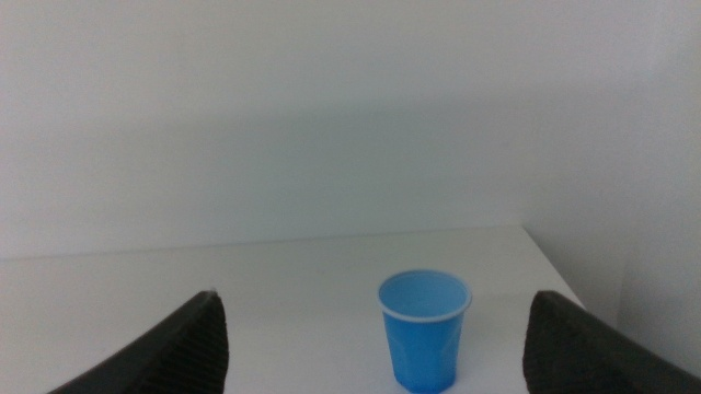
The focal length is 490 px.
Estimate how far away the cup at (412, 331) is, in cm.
35.9
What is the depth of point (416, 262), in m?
0.589
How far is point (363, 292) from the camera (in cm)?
53.3
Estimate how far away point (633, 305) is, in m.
0.665
